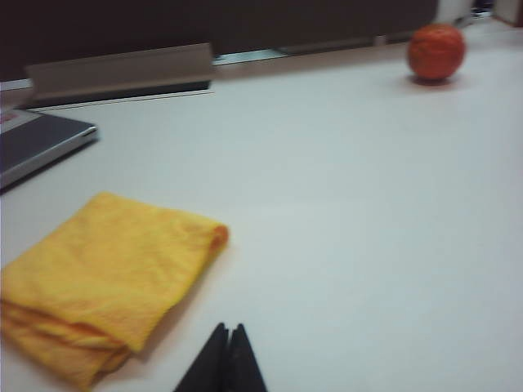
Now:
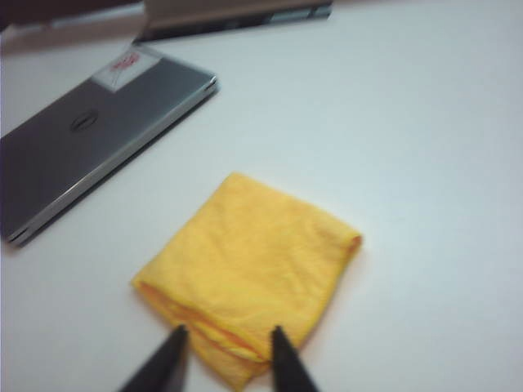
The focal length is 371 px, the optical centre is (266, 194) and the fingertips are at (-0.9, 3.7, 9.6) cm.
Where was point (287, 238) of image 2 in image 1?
[154, 239]
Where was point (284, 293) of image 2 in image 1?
[147, 284]
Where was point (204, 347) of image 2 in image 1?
[46, 349]
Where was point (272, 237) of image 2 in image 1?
[139, 240]
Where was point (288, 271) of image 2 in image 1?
[152, 265]
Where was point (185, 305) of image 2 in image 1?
[27, 306]
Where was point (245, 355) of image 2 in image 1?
[94, 343]
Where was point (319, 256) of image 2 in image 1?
[185, 248]
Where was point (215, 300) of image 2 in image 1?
[64, 296]
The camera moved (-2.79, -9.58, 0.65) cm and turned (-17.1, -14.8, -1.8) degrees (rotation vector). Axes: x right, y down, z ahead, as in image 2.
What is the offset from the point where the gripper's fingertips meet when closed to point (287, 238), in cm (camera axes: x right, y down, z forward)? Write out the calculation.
Same point in image 1: (154, 239)
Lens distortion: small
Corrected for the turn = (154, 239) rotated by (17.1, 14.8, 1.8) degrees = (254, 125)
Parallax in y = 125 - 238 = -113 px
Pixels from centre = 125 - 194 = -69 px
Depth = (focal length * move down - pixels from centre * move ahead) / parallax = (371 * (-9.58) - (-69) * 0.65) / (-113) = (-3554.18 - (-44.85)) / (-113) = -3509.33 / (-113) = 31.1 cm
Right of the camera = (x - centre x) * depth / focal length = (287 - 266) * 31.1 / 371 = 1.8 cm
Down from the camera = (y - centre y) * depth / focal length = (238 - 194) * 31.1 / 371 = 3.7 cm
Offset = (right, down, depth) - fingertips = (1.8, 3.7, 31.1) - (-0.9, 3.7, 9.6) = (2.7, 0.0, 21.5) cm
If I closed now, would that point be between the fingertips? no
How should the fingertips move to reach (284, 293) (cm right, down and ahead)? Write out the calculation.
Same point in image 1: (147, 284)
Lens distortion: small
Corrected for the turn = (147, 284) rotated by (17.1, 14.8, 1.8) degrees = (248, 167)
Parallax in y = 167 - 293 = -126 px
Pixels from centre = 167 - 194 = -27 px
Depth = (focal length * move down - pixels from centre * move ahead) / parallax = (371 * (-9.58) - (-27) * 0.65) / (-126) = (-3554.18 - (-17.55)) / (-126) = -3536.63 / (-126) = 28.1 cm
Right of the camera = (x - centre x) * depth / focal length = (284 - 266) * 28.1 / 371 = 1.4 cm
Down from the camera = (y - centre y) * depth / focal length = (293 - 194) * 28.1 / 371 = 7.5 cm
Offset = (right, down, depth) - fingertips = (1.4, 7.5, 28.1) - (-0.9, 3.7, 9.6) = (2.3, 3.8, 18.5) cm
If I closed now, would that point be between the fingertips? no
